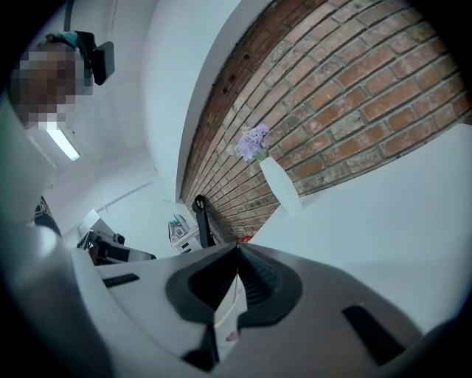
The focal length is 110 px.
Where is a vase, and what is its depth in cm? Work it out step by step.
Location: (279, 181)
Endpoints: (271, 191), (291, 180)
Size in pixels = sqrt((291 - 271)^2 + (191 - 180)^2) = 23 px
Real size ≈ 7.6 cm
Depth = focal length * real size / size in pixels = 110 * 7.6 / 23 = 36.3 cm
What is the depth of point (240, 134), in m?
0.532
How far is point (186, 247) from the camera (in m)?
1.469
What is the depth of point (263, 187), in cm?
58.3
